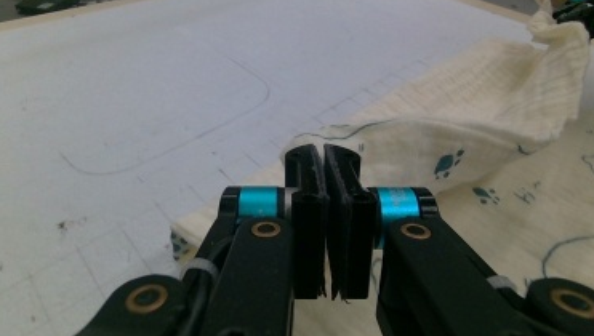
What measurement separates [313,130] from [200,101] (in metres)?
0.083

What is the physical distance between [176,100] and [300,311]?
0.170 metres

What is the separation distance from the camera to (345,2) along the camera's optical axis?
16.78 inches

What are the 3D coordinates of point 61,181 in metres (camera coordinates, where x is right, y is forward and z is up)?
(-0.127, 0.181, -0.007)

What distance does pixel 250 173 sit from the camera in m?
0.200

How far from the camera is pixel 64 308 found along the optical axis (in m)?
0.137

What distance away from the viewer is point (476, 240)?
0.184 meters

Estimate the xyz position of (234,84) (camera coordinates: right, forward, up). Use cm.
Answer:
(-4.9, 26.6, 6.5)

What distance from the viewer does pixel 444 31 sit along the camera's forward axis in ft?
1.280

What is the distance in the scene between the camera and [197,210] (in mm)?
176

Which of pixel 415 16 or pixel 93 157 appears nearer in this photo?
pixel 93 157

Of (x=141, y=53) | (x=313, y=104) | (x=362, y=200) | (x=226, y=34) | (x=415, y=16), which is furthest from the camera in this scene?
(x=415, y=16)

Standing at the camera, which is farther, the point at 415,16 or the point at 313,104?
the point at 415,16

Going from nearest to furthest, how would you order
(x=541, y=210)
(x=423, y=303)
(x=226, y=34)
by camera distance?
(x=423, y=303)
(x=541, y=210)
(x=226, y=34)

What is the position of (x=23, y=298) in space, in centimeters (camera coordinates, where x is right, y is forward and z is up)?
(-11.2, 13.8, -5.3)

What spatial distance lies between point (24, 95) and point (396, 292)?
275 mm

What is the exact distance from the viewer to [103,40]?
0.296 meters

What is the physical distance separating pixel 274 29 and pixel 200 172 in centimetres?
21.0

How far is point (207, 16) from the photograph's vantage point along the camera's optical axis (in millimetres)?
354

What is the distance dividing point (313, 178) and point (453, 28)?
0.396 metres

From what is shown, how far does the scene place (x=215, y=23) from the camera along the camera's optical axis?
0.343 metres

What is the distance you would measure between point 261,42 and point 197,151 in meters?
0.159

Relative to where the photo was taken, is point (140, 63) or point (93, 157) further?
point (140, 63)
